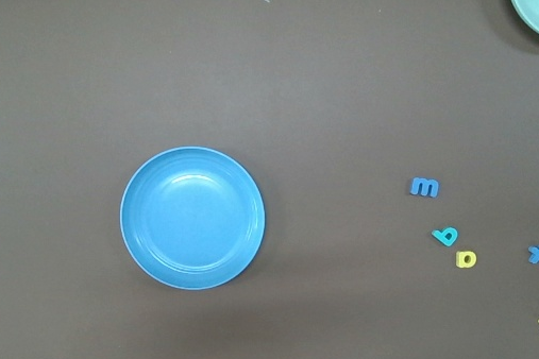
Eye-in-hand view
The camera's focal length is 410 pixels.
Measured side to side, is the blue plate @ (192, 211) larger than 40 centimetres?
nope
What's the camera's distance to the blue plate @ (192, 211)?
~58.2 centimetres
